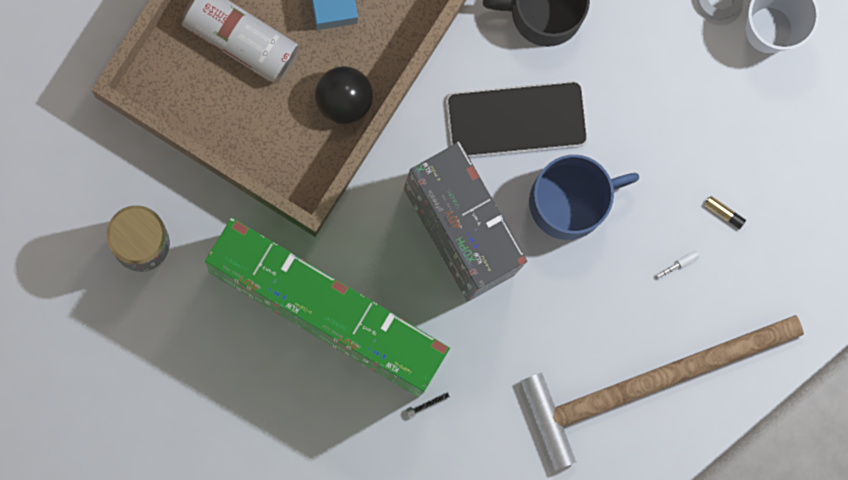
> What depth does the camera see the bolt @ column 426, row 405 at?
3.67m.
> how far between the cup @ column 781, row 24 and the bolt @ column 426, row 405
0.61m.
> Distance between the can @ column 242, row 37 and the ball @ column 343, row 95 please
0.13m.
> Say how far the surface at column 667, row 247 is from the surface at column 409, row 347.
0.38m.
> camera to the can @ column 242, row 37 distance pls
3.65m.
> The surface at column 440, row 191 is how far from the camera?
3.48m.
